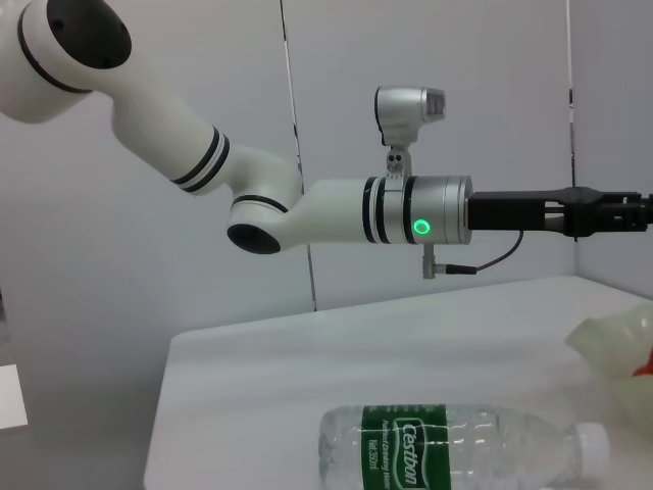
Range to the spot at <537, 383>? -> 56.2 centimeters.
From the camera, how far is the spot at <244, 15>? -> 77.2 centimeters.
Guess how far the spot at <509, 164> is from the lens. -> 87.8 centimeters.
